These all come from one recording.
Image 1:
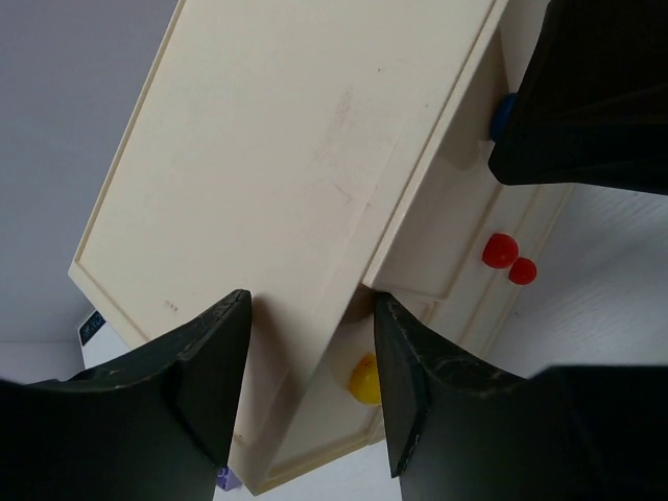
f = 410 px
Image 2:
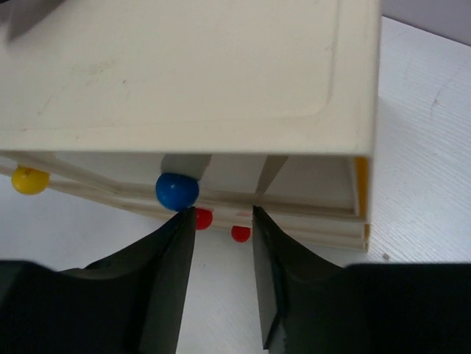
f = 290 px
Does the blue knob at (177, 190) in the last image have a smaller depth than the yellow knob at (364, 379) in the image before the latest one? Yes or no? yes
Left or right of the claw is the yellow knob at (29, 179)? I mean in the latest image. left
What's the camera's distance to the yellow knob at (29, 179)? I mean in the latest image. 17.1cm
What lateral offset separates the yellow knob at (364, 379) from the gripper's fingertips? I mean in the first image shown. 2.0cm right
